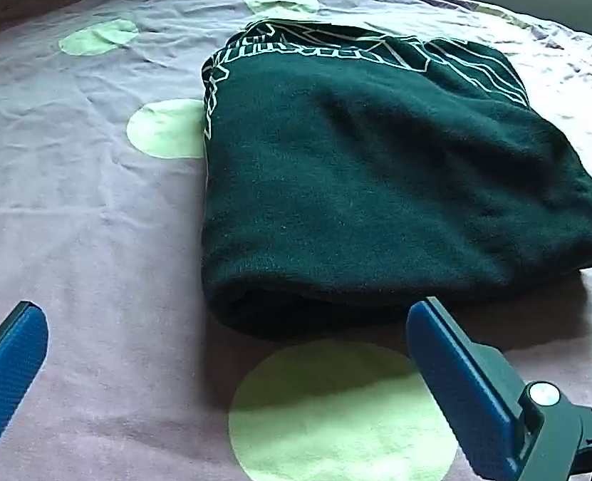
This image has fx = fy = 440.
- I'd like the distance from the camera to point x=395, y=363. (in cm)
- Along the camera's viewing axis, point x=395, y=363 is 20.8 centimeters out.
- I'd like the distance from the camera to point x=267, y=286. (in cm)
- Along the camera's viewing axis, point x=267, y=286 is 17.3 centimeters out.
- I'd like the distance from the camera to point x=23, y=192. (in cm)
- Along the camera's viewing axis, point x=23, y=192 is 27.7 centimeters out.
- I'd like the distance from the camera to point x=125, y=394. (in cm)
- Along the camera's viewing axis, point x=125, y=394 is 18.3 centimeters out.
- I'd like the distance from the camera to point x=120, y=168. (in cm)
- Along the camera's viewing axis, point x=120, y=168 is 30.8 centimeters out.
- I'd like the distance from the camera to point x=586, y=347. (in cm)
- Along the camera's viewing axis, point x=586, y=347 is 21.6 centimeters out.
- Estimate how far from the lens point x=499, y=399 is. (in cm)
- Point x=499, y=399 appears at a camera distance of 7.8 centimeters.
